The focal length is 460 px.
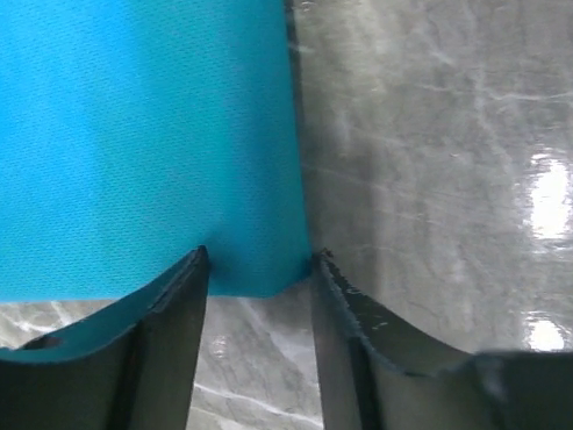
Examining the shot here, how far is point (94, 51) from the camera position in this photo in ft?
0.471

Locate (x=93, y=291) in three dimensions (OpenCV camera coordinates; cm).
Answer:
(-6.9, 2.7, 16.1)

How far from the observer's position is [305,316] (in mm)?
158

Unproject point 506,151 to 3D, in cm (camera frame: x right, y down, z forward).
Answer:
(6.4, -1.9, 13.4)

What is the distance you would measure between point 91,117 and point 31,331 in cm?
10.1

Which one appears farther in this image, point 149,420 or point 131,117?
point 131,117

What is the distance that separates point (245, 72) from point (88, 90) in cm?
5.4

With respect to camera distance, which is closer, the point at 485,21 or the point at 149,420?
the point at 149,420

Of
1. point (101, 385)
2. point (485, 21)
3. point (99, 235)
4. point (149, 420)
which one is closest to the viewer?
point (101, 385)

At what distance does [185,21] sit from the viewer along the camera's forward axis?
13.4cm

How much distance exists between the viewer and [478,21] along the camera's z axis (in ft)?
0.423

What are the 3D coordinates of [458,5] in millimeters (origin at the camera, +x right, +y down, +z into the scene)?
(49, -60, 129)

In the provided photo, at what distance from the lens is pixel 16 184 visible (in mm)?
161

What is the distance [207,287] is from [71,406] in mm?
93

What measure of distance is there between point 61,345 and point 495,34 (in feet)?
0.434

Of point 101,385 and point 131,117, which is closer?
point 101,385

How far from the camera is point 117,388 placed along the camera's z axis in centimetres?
6.9

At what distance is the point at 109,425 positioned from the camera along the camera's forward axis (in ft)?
0.214

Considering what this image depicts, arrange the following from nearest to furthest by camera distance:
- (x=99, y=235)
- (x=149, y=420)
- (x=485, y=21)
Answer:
(x=149, y=420) < (x=485, y=21) < (x=99, y=235)

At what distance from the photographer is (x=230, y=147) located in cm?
13.8

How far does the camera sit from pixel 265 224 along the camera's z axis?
141 mm

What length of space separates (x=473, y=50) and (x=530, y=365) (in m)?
0.119
